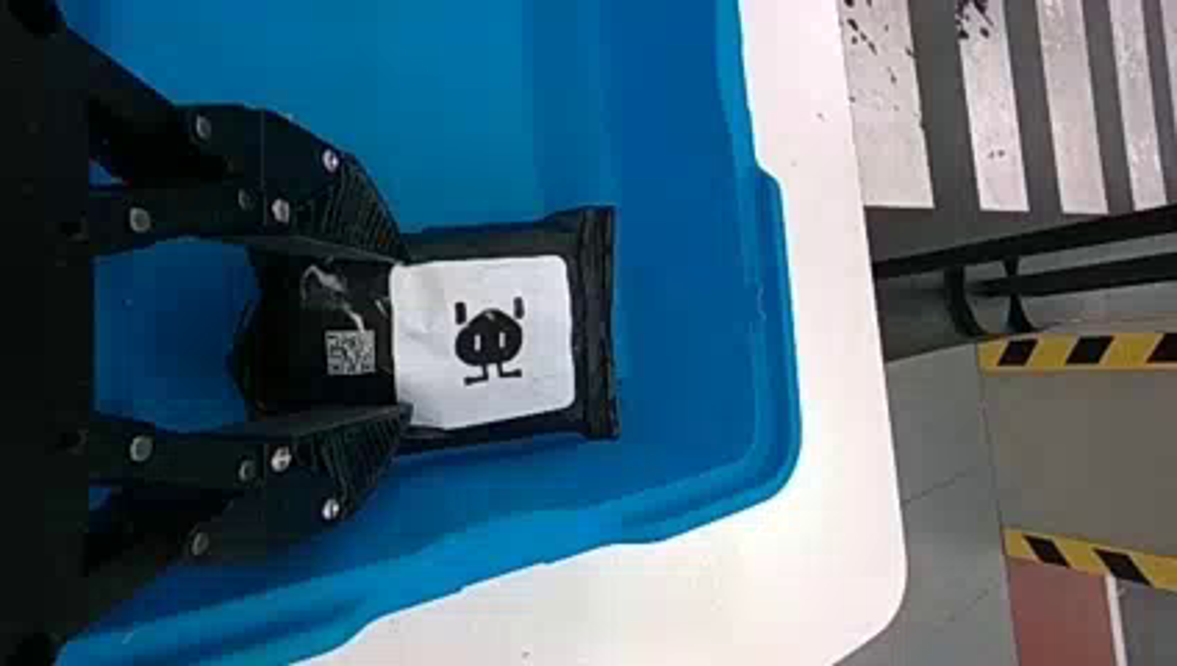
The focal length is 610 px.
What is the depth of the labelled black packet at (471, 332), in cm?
20.5
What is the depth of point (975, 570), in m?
1.89
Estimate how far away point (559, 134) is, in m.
0.26
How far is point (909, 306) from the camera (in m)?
1.84
